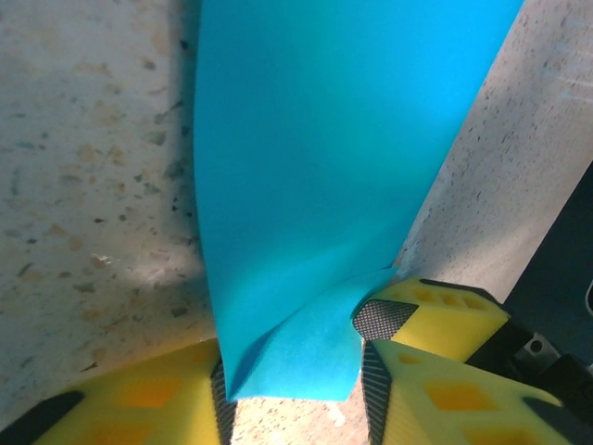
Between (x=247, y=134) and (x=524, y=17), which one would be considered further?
(x=524, y=17)

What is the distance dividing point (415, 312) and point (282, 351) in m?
0.062

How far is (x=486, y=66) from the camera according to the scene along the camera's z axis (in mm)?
123

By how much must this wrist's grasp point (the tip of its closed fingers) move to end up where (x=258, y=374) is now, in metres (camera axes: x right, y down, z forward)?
(-0.013, 0.014, 0.022)

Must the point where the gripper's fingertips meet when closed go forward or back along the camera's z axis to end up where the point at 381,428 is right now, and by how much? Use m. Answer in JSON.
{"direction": "back", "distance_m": 0.017}

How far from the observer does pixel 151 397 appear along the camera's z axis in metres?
0.063

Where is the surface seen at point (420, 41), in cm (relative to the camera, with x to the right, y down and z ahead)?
(3.1, -4.6, 9.1)

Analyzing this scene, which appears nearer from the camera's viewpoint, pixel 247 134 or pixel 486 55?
pixel 247 134

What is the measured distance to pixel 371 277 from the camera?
0.143 metres

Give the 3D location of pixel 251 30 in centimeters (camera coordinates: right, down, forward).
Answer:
(-0.7, -3.2, 5.9)

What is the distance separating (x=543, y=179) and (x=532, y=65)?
7.08 inches

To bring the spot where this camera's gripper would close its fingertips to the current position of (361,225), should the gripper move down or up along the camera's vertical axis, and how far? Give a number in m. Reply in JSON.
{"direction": "up", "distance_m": 0.033}

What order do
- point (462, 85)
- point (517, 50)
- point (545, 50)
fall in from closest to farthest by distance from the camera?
point (462, 85) → point (517, 50) → point (545, 50)

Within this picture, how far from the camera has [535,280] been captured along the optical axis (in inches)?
23.21

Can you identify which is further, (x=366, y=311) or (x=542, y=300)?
(x=542, y=300)

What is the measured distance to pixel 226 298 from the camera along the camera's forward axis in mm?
86

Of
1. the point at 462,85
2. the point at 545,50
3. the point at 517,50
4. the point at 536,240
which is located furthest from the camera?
the point at 536,240

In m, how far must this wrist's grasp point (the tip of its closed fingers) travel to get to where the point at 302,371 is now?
0.052

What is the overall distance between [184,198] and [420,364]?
0.058 m

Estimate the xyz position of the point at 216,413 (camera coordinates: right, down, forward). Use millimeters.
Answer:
(-16, 39, 72)

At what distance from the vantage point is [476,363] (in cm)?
15.9

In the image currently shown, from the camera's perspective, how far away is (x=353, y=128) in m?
0.090

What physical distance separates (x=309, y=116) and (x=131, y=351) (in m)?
0.064

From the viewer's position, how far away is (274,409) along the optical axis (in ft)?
0.486

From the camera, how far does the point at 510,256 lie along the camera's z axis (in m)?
0.384

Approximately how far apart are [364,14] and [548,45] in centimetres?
13.4

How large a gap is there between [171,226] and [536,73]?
180 millimetres
